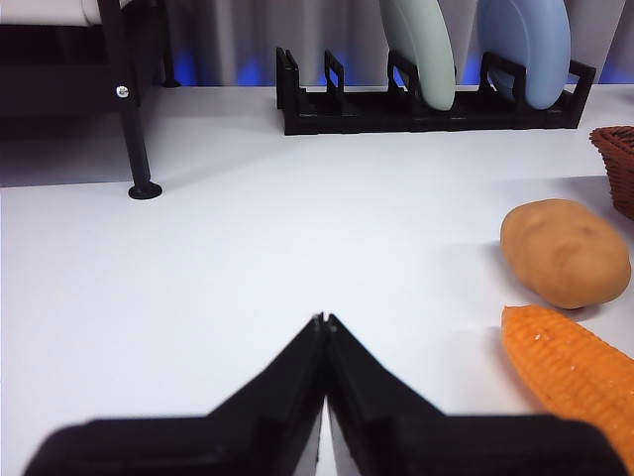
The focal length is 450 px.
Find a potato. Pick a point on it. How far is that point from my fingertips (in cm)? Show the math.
Where the fingertips would meet: at (324, 329), depth ~ 13.3 cm
Potato: at (565, 253), depth ~ 26.4 cm
Ahead = object depth - fingertip depth = 26.4 - 13.3 = 13.1 cm
Right of the fingertips ~ 14.0 cm
Down from the fingertips ~ -1.8 cm
Total distance = sqrt(ahead**2 + right**2 + down**2) = sqrt(13.1**2 + 14.0**2 + (-1.8)**2) = 19.3 cm
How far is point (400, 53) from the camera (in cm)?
59.3
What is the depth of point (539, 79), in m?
0.562
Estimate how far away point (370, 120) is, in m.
0.559
